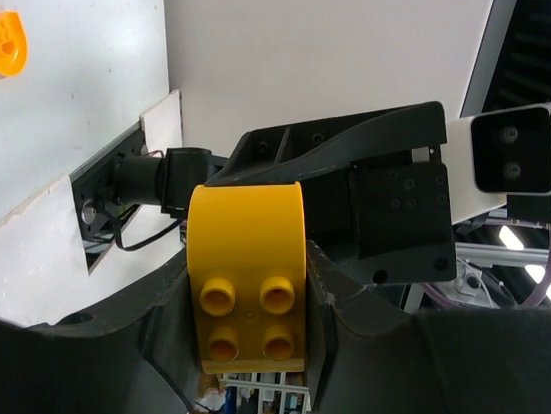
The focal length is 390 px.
Point (156, 71) — depth (cm)? Answer in JSON.
=> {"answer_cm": 62.4}
Point (205, 151) — depth (cm)? Answer in JSON.
=> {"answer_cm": 46.2}
Point (458, 138) — depth (cm)? Answer in JSON.
=> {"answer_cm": 20.9}
Point (263, 235) — depth (cm)? Answer in JSON.
=> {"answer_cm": 10.6}
